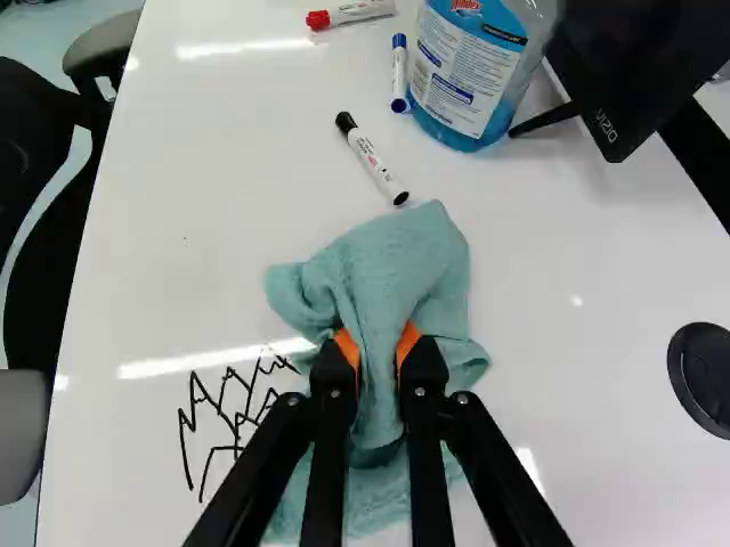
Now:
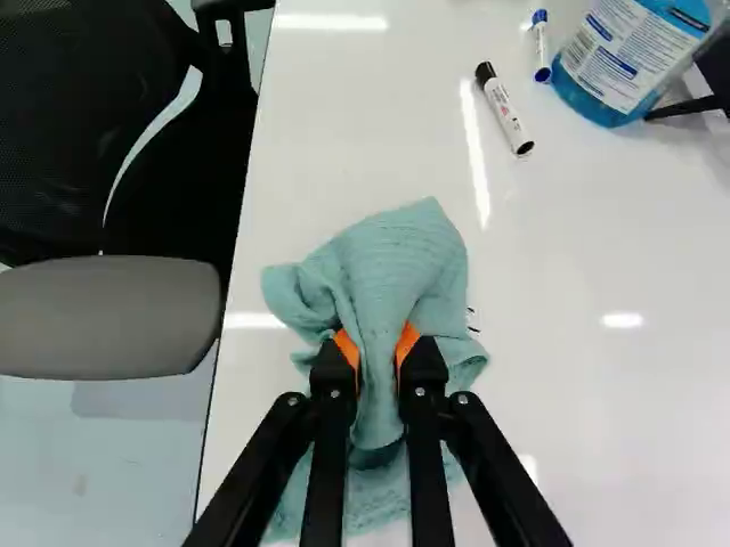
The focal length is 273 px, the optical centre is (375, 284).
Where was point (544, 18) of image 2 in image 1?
[401, 43]
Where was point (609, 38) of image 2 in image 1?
[438, 63]
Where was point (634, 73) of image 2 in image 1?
[471, 97]
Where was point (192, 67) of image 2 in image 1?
[77, 127]
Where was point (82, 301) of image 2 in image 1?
out of view
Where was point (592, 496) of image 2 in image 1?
out of view
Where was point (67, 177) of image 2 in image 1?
out of view
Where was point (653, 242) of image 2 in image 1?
[517, 272]
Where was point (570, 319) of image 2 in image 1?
hidden
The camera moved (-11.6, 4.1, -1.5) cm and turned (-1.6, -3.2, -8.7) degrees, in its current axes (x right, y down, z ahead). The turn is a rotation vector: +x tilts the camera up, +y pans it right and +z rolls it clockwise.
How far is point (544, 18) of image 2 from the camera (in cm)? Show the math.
Same point in image 1: (401, 43)
Lens distortion: too large to triangulate
Depth: about 32.9 cm
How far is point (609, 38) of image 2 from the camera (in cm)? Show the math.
Same point in image 1: (438, 63)
Lens distortion: too large to triangulate
Depth: about 23.4 cm
